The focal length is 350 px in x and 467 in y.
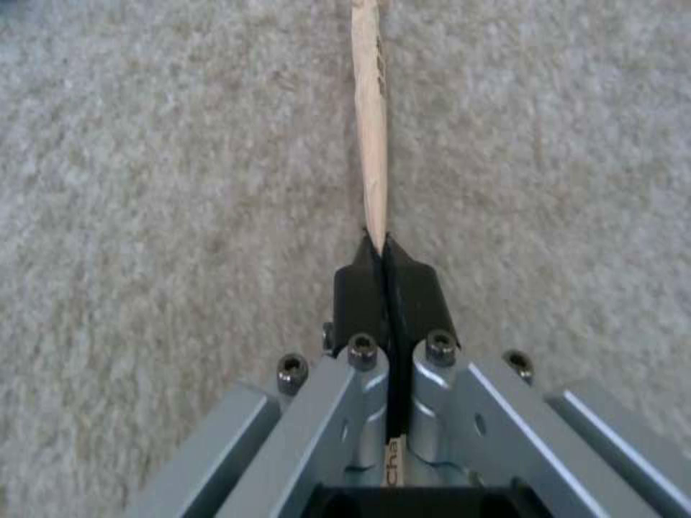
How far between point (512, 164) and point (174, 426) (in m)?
0.141

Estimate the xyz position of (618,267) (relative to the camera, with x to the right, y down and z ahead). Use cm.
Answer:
(9.4, 0.2, 12.1)

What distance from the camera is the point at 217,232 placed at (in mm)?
134

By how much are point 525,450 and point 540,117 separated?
109 millimetres

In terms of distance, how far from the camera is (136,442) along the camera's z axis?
0.117 metres

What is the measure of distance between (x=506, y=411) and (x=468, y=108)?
0.328ft

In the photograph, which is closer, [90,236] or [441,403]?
[441,403]

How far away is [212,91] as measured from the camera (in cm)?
15.0

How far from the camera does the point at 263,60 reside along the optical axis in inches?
6.01

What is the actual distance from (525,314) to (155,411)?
12.9cm

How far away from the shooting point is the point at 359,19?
5.58 inches

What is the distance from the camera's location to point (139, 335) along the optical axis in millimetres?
126

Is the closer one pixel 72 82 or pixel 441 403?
pixel 441 403

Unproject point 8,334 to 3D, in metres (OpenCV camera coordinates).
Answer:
(-0.127, 0.021, 0.130)

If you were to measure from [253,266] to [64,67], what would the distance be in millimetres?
121

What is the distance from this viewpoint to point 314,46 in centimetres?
15.2

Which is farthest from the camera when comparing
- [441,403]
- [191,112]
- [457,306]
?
[191,112]

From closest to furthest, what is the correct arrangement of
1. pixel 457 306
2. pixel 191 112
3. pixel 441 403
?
pixel 441 403
pixel 457 306
pixel 191 112

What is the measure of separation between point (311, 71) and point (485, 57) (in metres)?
0.073

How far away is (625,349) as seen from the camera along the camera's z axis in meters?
0.114

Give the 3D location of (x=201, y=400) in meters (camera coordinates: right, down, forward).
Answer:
(-0.050, 0.036, 0.119)

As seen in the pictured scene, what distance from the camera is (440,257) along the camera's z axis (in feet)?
0.412

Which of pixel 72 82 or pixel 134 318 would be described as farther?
pixel 72 82
